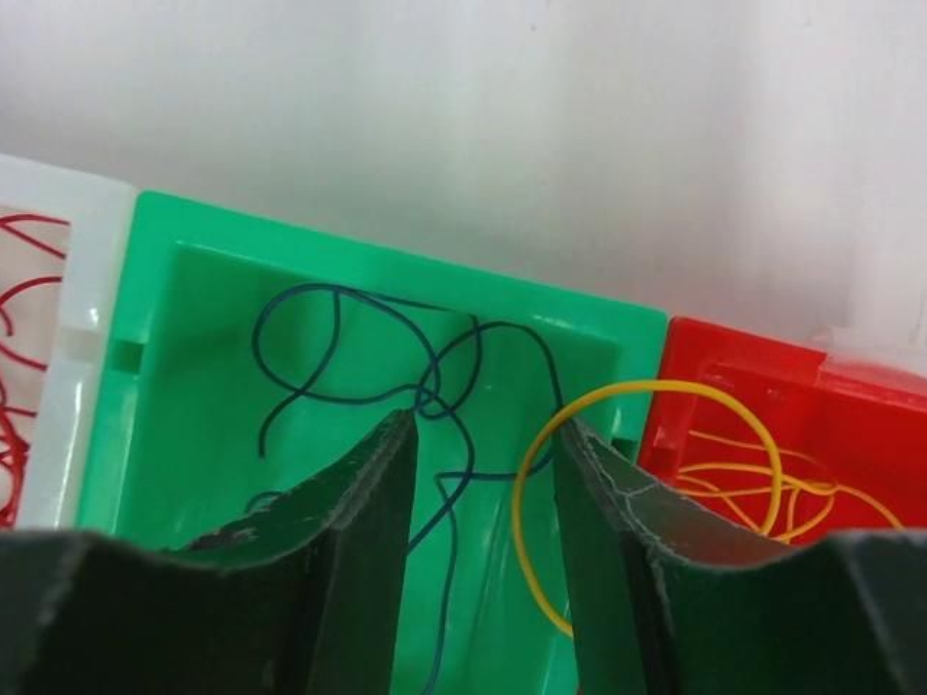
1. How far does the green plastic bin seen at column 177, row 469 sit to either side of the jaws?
Left: 80 millimetres
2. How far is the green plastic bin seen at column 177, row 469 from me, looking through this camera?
Approximately 164 millimetres
